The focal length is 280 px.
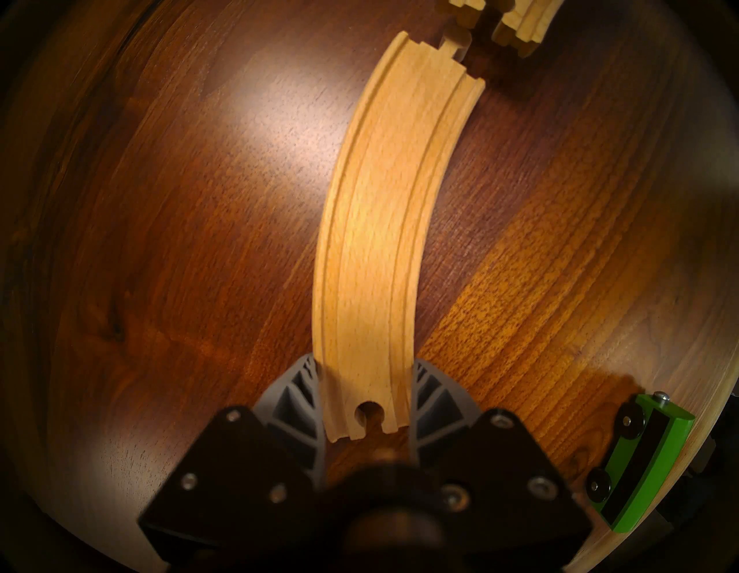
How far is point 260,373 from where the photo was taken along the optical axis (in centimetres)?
12.3

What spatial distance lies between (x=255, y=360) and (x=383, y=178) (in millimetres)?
95

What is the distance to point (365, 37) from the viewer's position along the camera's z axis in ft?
0.343

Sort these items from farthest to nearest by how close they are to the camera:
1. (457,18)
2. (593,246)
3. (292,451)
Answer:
(593,246) > (457,18) > (292,451)

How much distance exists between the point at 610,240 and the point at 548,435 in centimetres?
10.0

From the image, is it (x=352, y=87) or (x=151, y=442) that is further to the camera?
(x=151, y=442)

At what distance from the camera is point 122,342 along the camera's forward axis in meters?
0.122

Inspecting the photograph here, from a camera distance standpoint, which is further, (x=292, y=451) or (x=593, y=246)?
(x=593, y=246)

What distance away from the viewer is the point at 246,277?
118 millimetres

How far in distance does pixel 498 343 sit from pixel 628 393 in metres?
0.088

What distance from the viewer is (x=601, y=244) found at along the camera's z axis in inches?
4.55

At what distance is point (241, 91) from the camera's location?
0.107 metres

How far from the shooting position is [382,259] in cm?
10.5

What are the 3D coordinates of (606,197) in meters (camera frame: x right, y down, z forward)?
(0.109, -0.042, 0.113)

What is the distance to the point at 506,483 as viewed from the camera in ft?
0.178

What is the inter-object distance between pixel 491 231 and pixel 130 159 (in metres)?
0.167

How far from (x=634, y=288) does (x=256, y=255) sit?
179 mm

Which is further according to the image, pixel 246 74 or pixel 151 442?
pixel 151 442

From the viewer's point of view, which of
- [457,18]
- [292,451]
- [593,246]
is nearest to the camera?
[292,451]

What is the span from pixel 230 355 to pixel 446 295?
0.099 m

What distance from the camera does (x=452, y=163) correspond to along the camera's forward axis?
11.2 centimetres

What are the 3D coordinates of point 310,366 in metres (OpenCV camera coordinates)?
(-0.022, 0.030, 0.103)

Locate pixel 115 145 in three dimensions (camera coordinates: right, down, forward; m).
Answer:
(-0.122, -0.069, 0.109)
